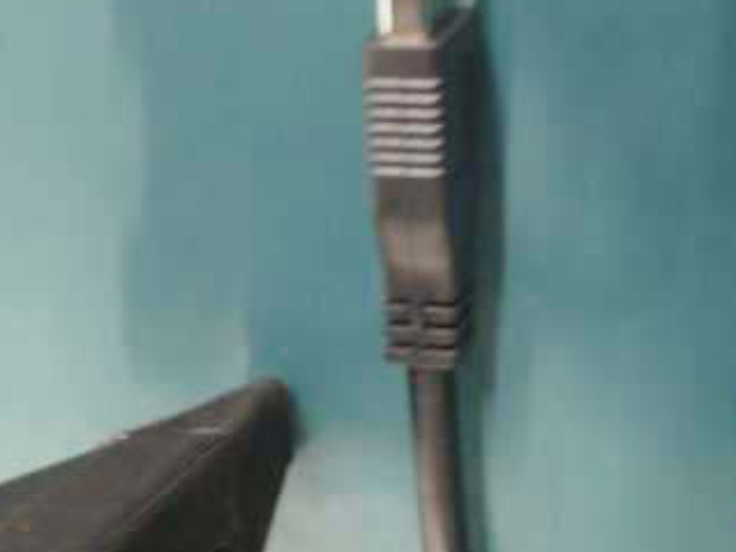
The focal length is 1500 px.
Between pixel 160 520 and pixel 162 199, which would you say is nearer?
pixel 160 520

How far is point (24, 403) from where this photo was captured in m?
0.169

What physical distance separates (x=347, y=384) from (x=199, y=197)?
2.5 cm

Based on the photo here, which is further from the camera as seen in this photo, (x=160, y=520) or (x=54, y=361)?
(x=54, y=361)

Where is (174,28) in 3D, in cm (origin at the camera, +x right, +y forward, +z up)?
(-1.9, 15.4, 2.5)

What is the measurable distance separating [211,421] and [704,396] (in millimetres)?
55

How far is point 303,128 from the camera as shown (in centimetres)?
15.6

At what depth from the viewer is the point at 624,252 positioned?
0.510ft

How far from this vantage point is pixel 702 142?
151 mm

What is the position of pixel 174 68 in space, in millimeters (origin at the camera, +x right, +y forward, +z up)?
(-19, 156, 21)

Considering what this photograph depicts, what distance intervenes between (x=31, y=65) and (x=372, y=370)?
0.154 feet

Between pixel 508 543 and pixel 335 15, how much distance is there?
0.061 meters

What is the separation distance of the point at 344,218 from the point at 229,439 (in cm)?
3.1

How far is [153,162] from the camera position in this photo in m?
0.159

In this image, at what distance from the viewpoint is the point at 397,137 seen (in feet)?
0.459

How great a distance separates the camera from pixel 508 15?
0.150 metres

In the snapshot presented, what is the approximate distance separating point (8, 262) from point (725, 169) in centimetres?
7.6

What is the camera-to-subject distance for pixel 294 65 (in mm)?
154

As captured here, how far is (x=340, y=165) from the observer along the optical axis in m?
0.156

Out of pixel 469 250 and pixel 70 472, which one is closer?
pixel 70 472

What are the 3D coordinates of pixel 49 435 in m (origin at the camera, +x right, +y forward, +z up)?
(-0.035, 0.170, -0.018)
